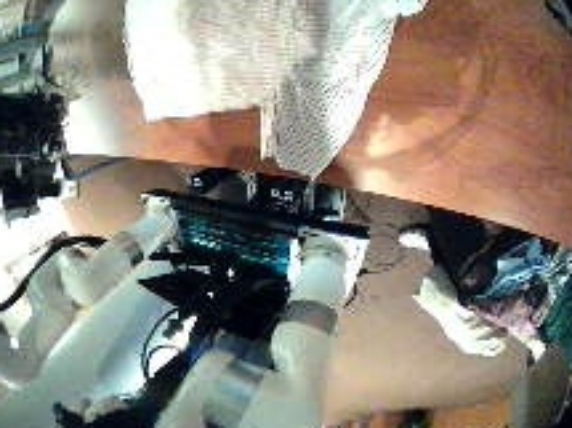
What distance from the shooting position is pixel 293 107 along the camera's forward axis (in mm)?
225

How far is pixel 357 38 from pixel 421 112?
107mm

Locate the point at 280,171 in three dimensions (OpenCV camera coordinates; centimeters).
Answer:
(-0.7, -6.1, 28.3)

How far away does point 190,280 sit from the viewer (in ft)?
1.79

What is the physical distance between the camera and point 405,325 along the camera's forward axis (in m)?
1.40

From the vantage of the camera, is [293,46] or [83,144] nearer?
[293,46]

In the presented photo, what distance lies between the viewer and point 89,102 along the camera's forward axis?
33.3 cm

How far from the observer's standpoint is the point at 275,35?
0.18 metres

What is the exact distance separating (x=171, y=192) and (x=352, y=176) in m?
0.48

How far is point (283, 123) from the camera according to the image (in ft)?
0.79

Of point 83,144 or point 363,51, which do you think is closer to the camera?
point 363,51

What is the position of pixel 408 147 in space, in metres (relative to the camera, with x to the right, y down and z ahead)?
(0.147, -0.076, 0.214)

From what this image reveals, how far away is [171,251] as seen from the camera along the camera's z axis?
56.1 cm

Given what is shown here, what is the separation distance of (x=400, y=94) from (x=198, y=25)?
269 millimetres

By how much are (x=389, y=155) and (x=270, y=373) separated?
30.0 centimetres

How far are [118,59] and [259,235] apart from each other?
0.50 meters

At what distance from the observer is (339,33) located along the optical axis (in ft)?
0.54

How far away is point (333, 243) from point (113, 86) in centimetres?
57.9

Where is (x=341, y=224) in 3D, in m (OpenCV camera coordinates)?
(0.109, 0.021, 0.390)

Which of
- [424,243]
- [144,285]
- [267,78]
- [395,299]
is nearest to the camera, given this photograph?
[267,78]

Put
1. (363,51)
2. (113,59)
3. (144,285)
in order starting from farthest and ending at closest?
(144,285), (113,59), (363,51)

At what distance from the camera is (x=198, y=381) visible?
182mm

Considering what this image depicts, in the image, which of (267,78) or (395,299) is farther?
(395,299)
